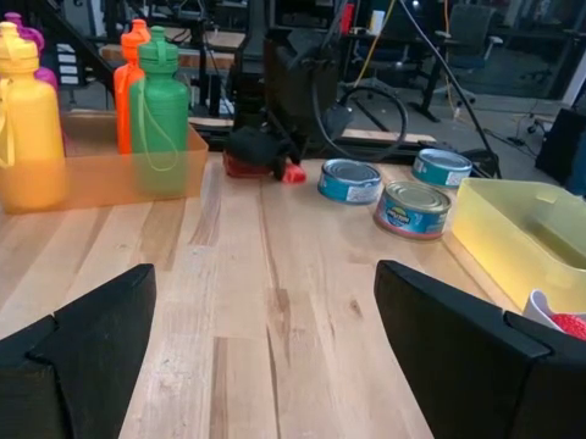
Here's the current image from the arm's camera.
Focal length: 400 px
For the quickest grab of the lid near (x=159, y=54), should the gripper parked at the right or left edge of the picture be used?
left
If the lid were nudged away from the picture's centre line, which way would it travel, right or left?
left
